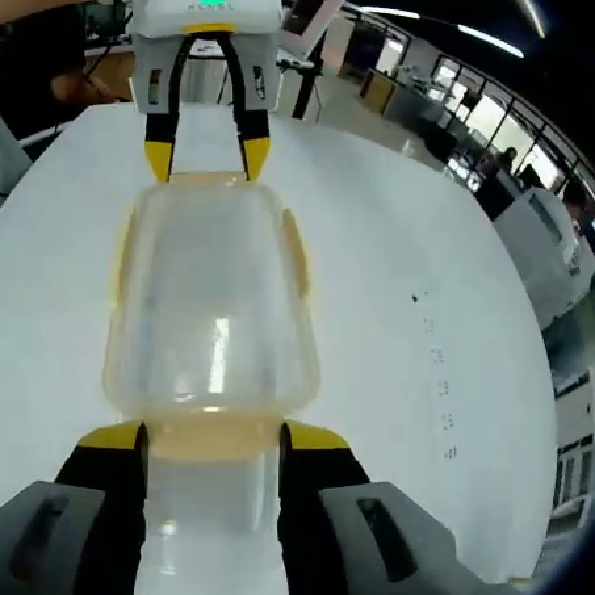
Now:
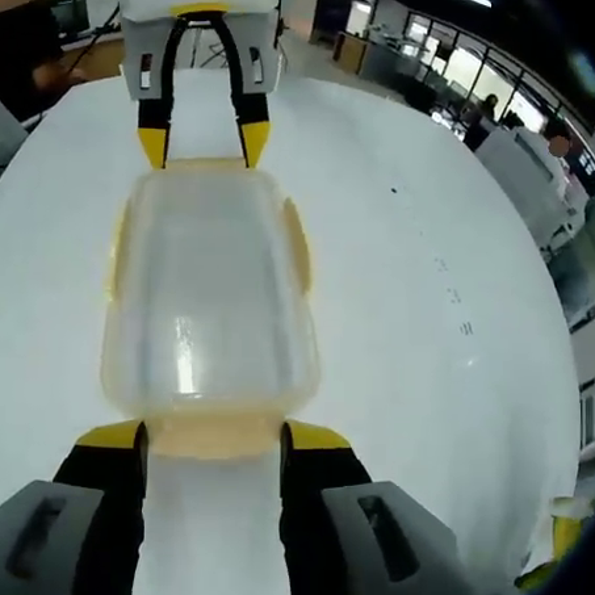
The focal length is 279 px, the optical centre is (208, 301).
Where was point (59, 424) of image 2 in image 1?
hidden
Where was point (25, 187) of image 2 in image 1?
[20, 237]
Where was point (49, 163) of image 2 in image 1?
[47, 211]
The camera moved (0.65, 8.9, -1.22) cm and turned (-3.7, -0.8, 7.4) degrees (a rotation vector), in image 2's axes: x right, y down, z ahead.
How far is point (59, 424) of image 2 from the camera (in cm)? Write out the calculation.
Match in image 1: hidden, so can't triangulate
Depth by eye ≈ 17.6 cm
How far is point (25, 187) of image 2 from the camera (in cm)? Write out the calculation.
Match in image 1: (20, 237)
Lens distortion: too large to triangulate
Depth by eye ≈ 30.0 cm
